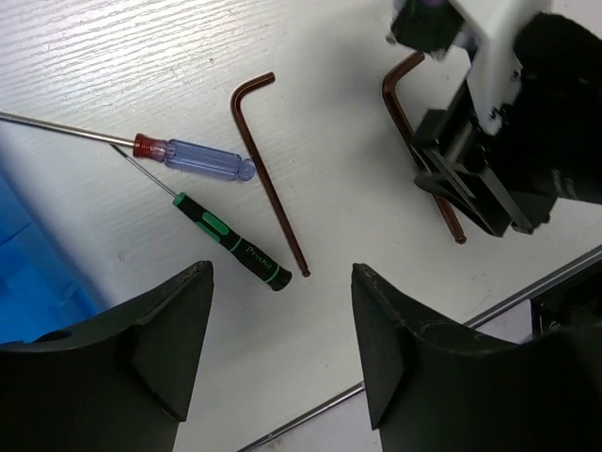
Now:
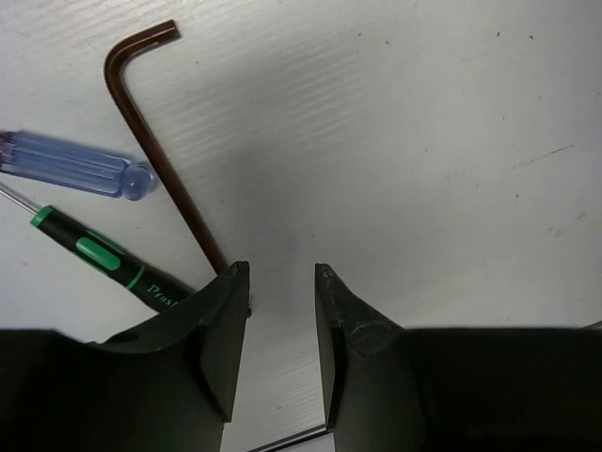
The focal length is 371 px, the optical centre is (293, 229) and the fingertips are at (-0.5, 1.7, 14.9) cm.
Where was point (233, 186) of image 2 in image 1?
[300, 176]
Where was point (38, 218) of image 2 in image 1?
[177, 200]
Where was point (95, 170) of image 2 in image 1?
[223, 161]
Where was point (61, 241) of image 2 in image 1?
[190, 215]
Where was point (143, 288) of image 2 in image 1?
[242, 249]
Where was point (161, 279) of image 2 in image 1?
[253, 244]
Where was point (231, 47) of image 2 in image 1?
[302, 87]
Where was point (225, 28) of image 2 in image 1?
[299, 77]
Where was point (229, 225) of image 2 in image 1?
[295, 204]
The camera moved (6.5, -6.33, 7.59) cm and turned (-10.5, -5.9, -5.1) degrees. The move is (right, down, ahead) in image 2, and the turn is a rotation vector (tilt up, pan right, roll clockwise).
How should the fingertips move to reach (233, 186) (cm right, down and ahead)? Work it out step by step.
Match in image 1: (300, 176)
Lens distortion: small
Without the rotation = (300, 176) rotated by (10.5, 5.9, 5.1) degrees = (348, 106)
Disparity in x = 348 − 233 = 115 px
Pixels from centre = 348 − 293 = 55 px
Depth = (focal length × move right − pixels from centre × move ahead) / disparity = (371 × 6.5 − 55 × 7.59) / 115 = (2411.5 − 417.45) / 115 = 1994.05 / 115 = 17.3 cm
Right of the camera = (x − centre x) × depth / focal length = (233 − 293) × 17.3 / 371 = -2.8 cm
Down from the camera = (y − centre y) × depth / focal length = (186 − 229) × 17.3 / 371 = -2.0 cm
Offset = (right, down, depth) − fingertips = (-2.8, -2.0, 17.3) − (-0.5, 1.7, 14.9) = (-2.3, -3.7, 2.4) cm
If I closed now, would that point be between the fingertips? no
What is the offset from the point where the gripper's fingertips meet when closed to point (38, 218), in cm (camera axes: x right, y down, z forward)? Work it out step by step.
Match in image 1: (177, 200)
Lens distortion: small
Without the rotation = (177, 200) rotated by (10.5, 5.9, 5.1) degrees = (221, 123)
Disparity in x = 221 − 38 = 183 px
Pixels from centre = 221 − 293 = -72 px
Depth = (focal length × move right − pixels from centre × move ahead) / disparity = (371 × 6.5 − (-72) × 7.59) / 183 = (2411.5 − (-546.48)) / 183 = 2957.98 / 183 = 16.2 cm
Right of the camera ≈ -11.3 cm
Down from the camera ≈ -0.5 cm
Offset = (right, down, depth) − fingertips = (-11.3, -0.5, 16.2) − (-0.5, 1.7, 14.9) = (-10.8, -2.2, 1.3) cm
If I closed now, would that point be between the fingertips? no
